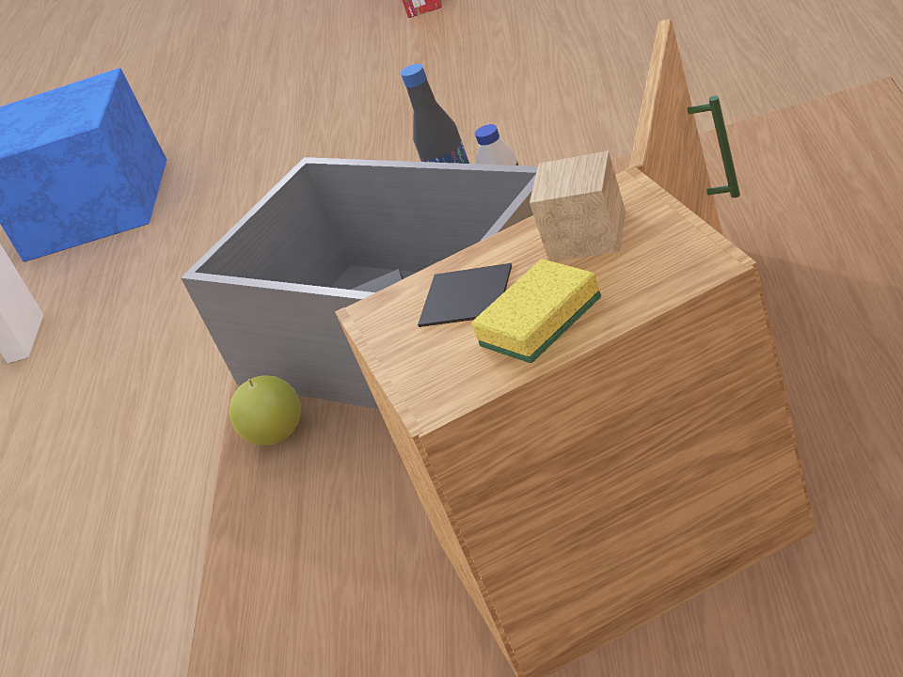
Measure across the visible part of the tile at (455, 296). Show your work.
Real size ~ 7.1 cm
Edges: (426, 301), (506, 289)
Apparent size = sqrt((506 - 426)**2 + (301 - 289)**2) = 81 px
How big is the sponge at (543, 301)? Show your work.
Real size ~ 9.6 cm
Edges: (493, 350), (578, 269)
Apparent size = sqrt((578 - 493)**2 + (350 - 269)**2) = 117 px
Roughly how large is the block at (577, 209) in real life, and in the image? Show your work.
Real size ~ 8.5 cm
Edges: (568, 158), (586, 256)
Apparent size = sqrt((586 - 568)**2 + (256 - 158)**2) = 100 px
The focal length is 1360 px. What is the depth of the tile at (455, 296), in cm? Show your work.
Depth = focal length * real size / apparent size = 1360 * 7.1 / 81 = 119.2 cm
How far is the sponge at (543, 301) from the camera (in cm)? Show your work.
Depth = focal length * real size / apparent size = 1360 * 9.6 / 117 = 111.6 cm
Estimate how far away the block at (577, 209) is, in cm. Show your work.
Depth = focal length * real size / apparent size = 1360 * 8.5 / 100 = 115.6 cm
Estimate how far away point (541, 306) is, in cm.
106.4
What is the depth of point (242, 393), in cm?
156.0
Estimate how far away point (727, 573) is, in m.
1.217
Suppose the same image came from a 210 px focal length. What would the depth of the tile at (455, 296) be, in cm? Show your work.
Depth = focal length * real size / apparent size = 210 * 7.1 / 81 = 18.4 cm
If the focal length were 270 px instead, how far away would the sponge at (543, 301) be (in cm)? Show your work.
Depth = focal length * real size / apparent size = 270 * 9.6 / 117 = 22.2 cm
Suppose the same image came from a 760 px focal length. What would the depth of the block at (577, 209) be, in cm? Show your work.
Depth = focal length * real size / apparent size = 760 * 8.5 / 100 = 64.6 cm
